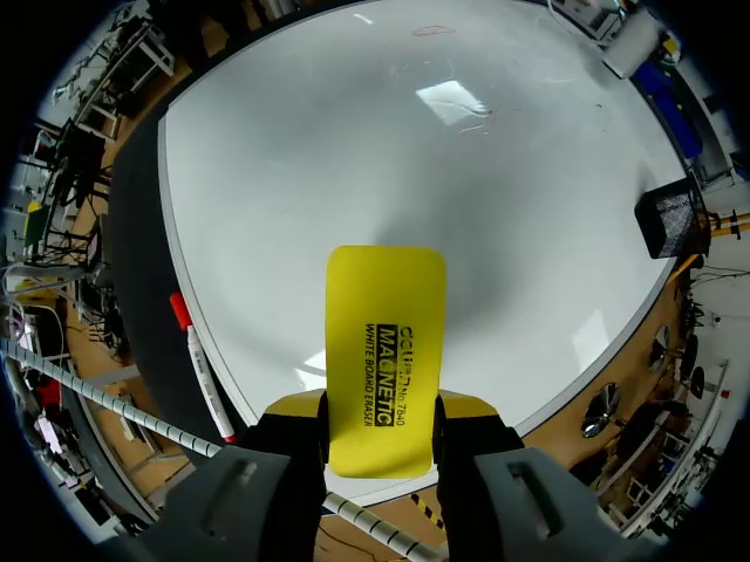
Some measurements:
The yellow eraser seen at (x=383, y=292) sits 91 mm from the camera.
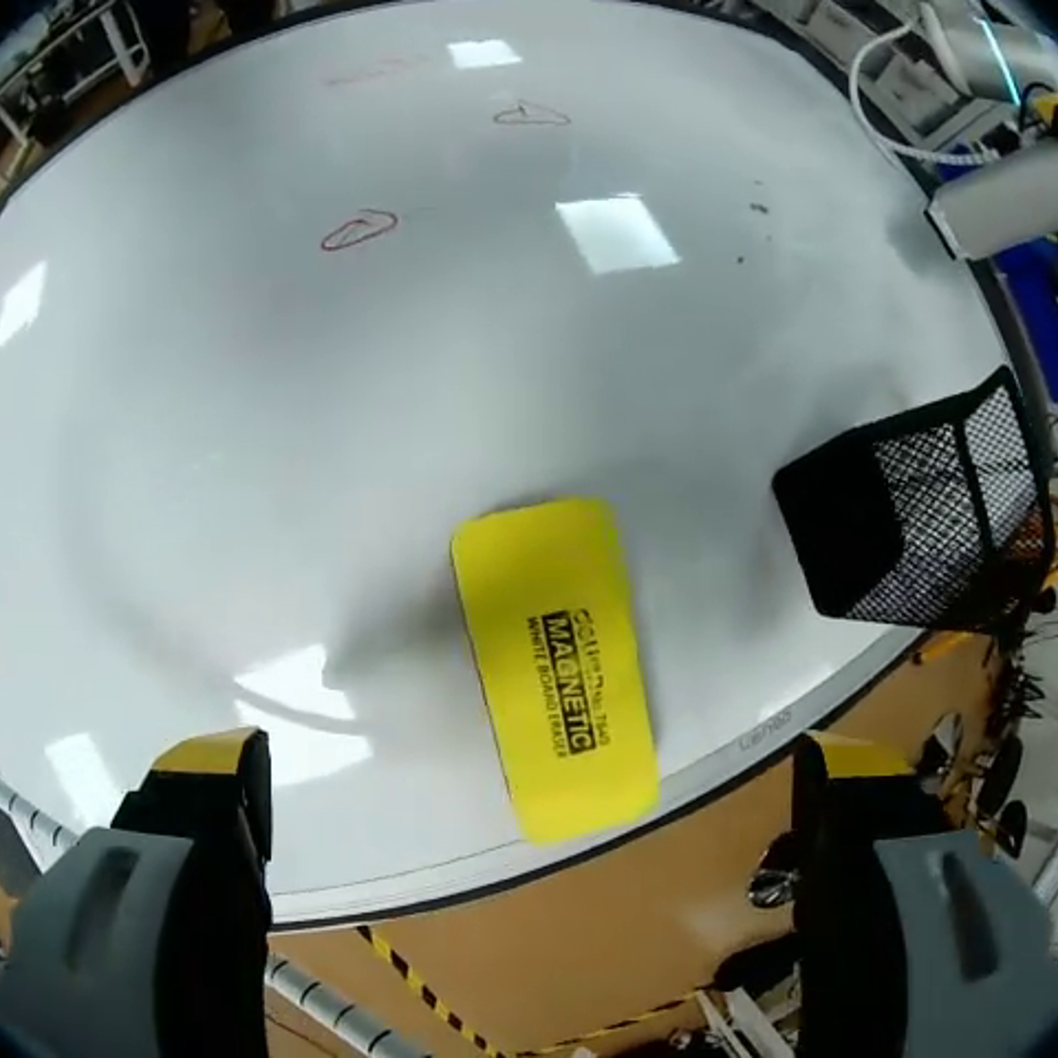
The yellow eraser seen at (x=543, y=583) sits 134 mm from the camera.
